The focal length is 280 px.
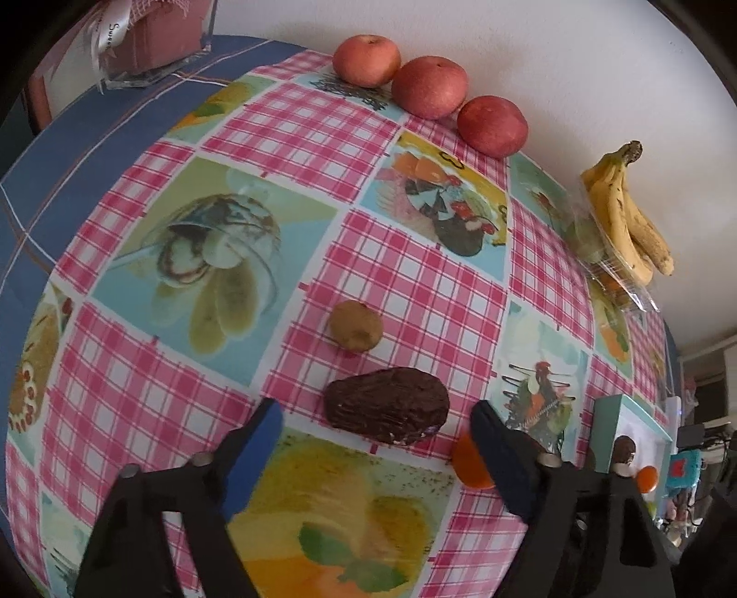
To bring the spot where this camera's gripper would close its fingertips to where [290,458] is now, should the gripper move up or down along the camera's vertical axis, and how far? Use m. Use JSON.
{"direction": "down", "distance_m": 0.029}

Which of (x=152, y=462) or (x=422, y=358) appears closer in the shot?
(x=152, y=462)

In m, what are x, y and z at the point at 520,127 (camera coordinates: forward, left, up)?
(0.209, -0.151, 0.202)

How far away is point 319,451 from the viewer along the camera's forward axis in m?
0.124

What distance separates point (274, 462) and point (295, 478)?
0.041ft

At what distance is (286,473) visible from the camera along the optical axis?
0.116 m

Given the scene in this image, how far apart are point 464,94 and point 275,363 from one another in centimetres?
29.8

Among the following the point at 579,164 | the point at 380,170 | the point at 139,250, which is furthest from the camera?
the point at 579,164

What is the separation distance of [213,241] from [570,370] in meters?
0.278

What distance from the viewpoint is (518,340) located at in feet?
0.600

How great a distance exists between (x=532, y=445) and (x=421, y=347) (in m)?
0.088

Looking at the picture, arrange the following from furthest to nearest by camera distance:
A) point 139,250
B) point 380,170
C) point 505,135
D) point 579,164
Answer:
1. point 579,164
2. point 505,135
3. point 380,170
4. point 139,250

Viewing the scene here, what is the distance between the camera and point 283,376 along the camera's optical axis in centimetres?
12.9

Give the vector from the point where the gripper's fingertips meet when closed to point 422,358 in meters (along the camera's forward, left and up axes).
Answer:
(0.025, -0.028, 0.016)

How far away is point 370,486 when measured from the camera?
0.414ft

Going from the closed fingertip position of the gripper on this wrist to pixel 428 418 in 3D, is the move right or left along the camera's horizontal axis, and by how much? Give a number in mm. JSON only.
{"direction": "right", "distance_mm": 24}

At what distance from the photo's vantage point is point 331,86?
0.674 feet

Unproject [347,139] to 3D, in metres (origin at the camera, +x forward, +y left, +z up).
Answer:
(0.182, 0.020, 0.140)

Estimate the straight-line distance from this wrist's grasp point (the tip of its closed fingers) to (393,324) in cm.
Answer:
4.4

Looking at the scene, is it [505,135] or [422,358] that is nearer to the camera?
[422,358]

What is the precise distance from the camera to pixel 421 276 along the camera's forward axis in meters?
0.169

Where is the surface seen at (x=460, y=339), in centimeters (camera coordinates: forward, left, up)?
(16.7, -5.4, -0.9)

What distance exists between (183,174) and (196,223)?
48 millimetres

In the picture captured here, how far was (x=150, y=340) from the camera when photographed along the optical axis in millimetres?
109

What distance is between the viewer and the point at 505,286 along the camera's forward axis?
0.625 ft

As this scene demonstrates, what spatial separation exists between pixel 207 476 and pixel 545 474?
0.097 metres
